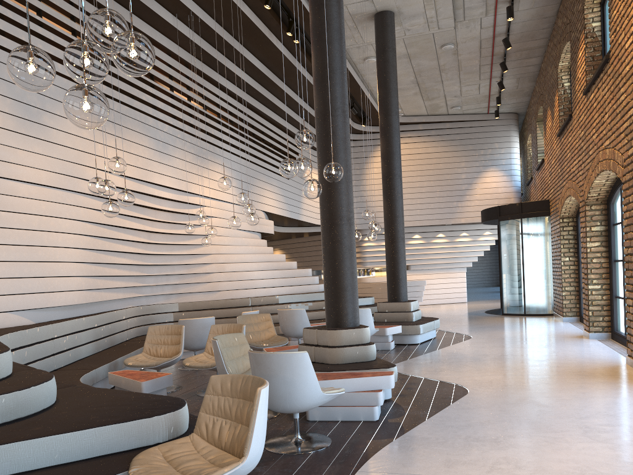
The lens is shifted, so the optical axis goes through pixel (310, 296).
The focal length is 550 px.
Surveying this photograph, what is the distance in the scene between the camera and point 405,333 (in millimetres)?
9338

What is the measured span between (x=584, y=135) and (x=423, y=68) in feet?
18.6

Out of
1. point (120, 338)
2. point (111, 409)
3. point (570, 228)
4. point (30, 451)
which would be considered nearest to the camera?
point (30, 451)

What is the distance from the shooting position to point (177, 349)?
6.70 m

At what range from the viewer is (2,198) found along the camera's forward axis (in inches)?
230

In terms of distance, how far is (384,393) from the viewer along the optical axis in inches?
214

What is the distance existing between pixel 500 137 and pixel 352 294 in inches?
547

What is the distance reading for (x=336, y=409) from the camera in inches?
189

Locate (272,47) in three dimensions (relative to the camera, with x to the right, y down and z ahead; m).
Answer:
(-0.74, -4.86, 10.64)

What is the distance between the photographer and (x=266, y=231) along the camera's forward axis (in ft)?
42.3

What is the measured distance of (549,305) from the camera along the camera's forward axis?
43.0ft

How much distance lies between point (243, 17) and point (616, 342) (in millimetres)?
8123

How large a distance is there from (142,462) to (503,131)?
1746 centimetres

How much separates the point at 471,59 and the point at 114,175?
9194 millimetres

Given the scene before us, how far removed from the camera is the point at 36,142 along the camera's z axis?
6.34 m

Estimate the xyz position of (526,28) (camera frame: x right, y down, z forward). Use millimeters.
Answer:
(4495, -5548, 11300)

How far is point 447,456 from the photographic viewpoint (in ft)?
12.3

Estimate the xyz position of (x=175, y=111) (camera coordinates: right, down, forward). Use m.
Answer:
(-2.31, -3.18, 9.36)

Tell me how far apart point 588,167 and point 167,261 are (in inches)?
282

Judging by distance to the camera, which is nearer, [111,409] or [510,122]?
[111,409]

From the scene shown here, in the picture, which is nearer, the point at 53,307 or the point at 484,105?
the point at 53,307

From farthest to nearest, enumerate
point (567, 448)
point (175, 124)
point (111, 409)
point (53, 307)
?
point (175, 124) → point (53, 307) → point (567, 448) → point (111, 409)
